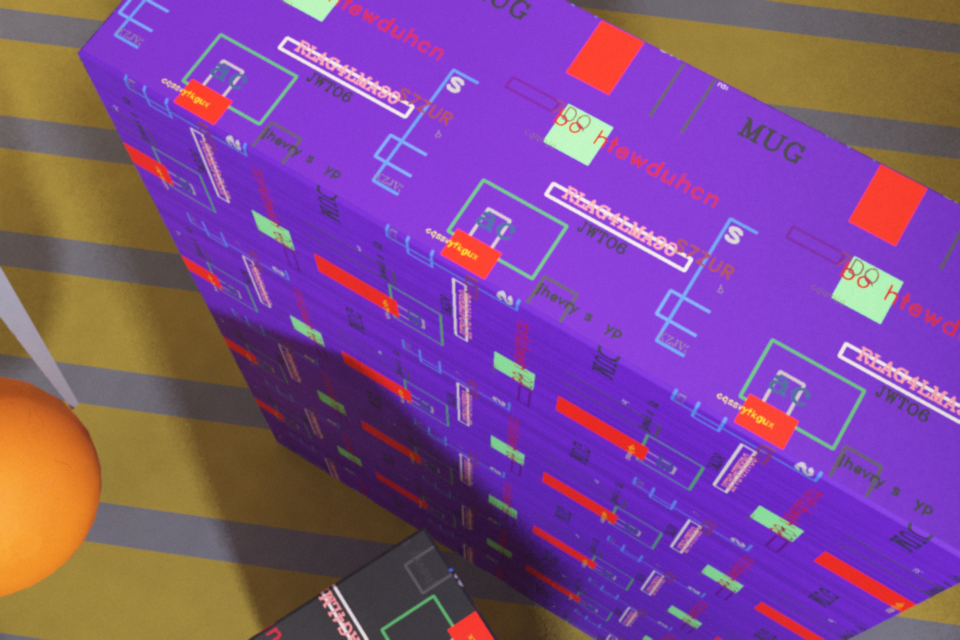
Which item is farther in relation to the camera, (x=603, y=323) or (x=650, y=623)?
(x=650, y=623)

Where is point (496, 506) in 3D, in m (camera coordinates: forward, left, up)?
(0.386, -0.005, -0.056)

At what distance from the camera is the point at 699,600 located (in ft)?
1.13

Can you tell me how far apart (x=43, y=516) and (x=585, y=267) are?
0.21 m

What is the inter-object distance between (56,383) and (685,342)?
0.23 m

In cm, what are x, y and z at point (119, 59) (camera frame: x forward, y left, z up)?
(25.3, 7.0, 5.1)

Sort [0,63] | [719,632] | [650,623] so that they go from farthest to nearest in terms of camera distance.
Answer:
[0,63], [650,623], [719,632]

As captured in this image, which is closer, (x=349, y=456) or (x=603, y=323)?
(x=603, y=323)

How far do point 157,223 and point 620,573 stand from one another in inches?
10.77

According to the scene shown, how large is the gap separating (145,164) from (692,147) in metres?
0.12

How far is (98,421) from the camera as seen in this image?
0.51 meters

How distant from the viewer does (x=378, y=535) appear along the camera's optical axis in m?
0.50

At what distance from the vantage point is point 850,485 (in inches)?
8.75

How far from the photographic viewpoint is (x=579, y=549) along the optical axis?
1.222ft

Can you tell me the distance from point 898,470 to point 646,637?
0.714ft

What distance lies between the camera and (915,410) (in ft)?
0.75

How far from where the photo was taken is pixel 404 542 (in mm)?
276

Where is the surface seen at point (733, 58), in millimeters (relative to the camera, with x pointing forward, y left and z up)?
(576, -113, 116)

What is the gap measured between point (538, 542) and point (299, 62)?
0.632ft

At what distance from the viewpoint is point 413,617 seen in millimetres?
270

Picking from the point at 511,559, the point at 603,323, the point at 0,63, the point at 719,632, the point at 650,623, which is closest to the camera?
the point at 603,323

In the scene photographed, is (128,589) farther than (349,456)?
Yes

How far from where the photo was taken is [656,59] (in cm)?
25.3
